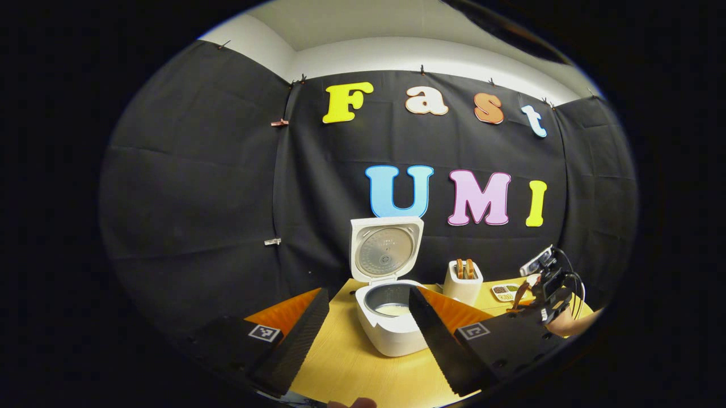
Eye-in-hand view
Q1. What distance is point (253, 148) from the camera at? Give it in centimeters. Number only.
A1. 75.3

Q2. How much is the distance from the white rice cooker at (391, 331) to point (376, 232)? Give it in centimeters. Number only.
A2. 31.1

Q3. How far does the camera sit from the white rice cooker at (391, 331)? Give it in centimeters. Number only.
A3. 29.2

Q4. Which has more distance from the camera: point (367, 240) or point (350, 147)?
A4. point (350, 147)

Q5. What is the direct line distance between point (271, 294) and point (253, 148)? Give it in centimeters. Number only.
A5. 88.4

